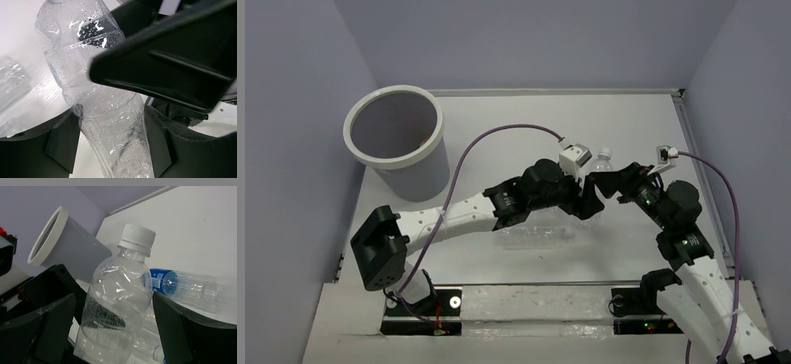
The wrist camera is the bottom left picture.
**How far apart are the jaw tips and the blue-labelled bottle at (185, 286)? [centimeters] Roughly is fine. Write numbers in words.**
twenty-seven centimetres

